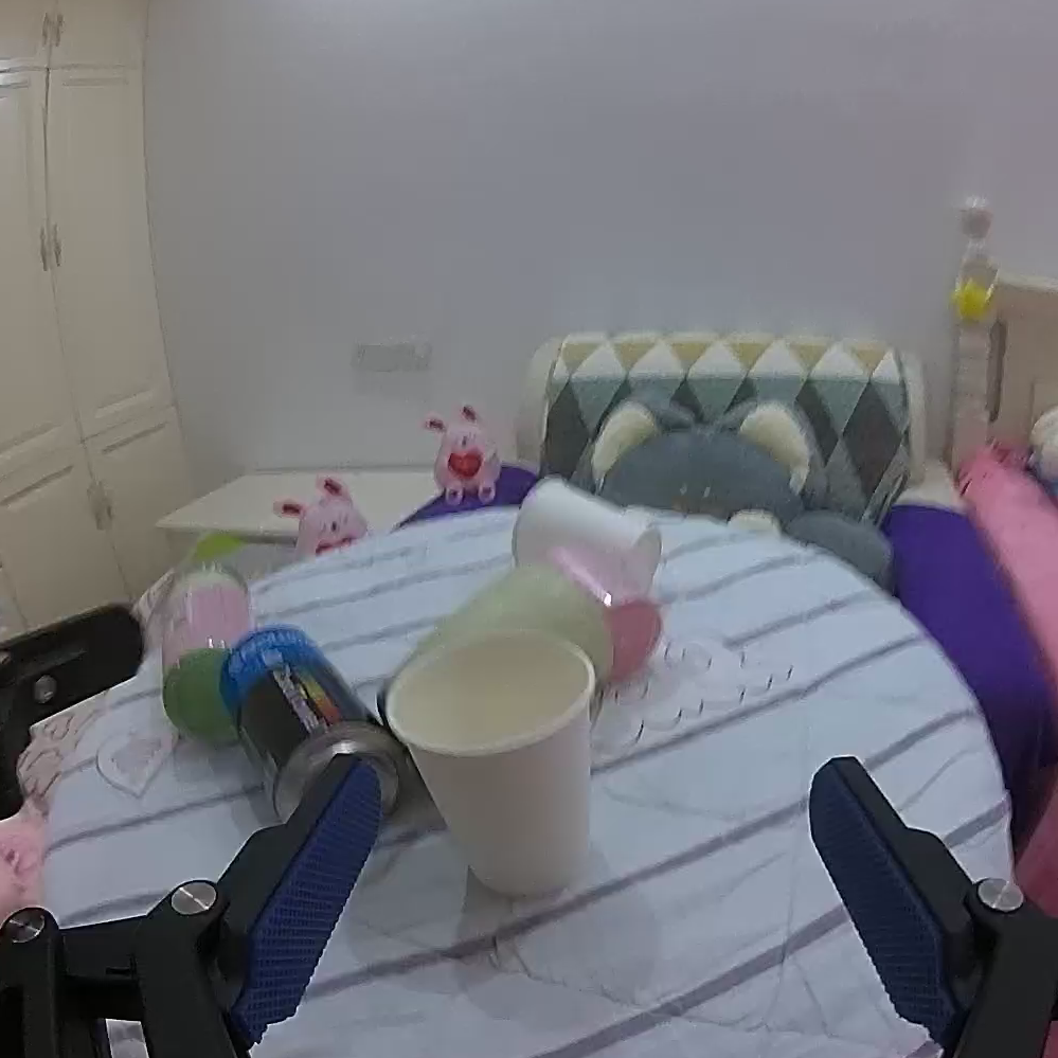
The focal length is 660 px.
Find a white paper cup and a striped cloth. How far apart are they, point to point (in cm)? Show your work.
White paper cup: pixel (495, 712), depth ≈ 25.3 cm
Striped cloth: pixel (677, 1046), depth ≈ 17.1 cm
Difference in the image plane ≈ 11.8 cm
Depth difference = 25.3 − 17.1 = 8.2 cm
Total distance = √(difference in the image plane² + depth difference²) = √(11.8² + 8.2²) = 14.4 cm
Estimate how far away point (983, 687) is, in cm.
54.2
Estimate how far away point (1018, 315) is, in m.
0.92
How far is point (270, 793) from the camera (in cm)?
24.0
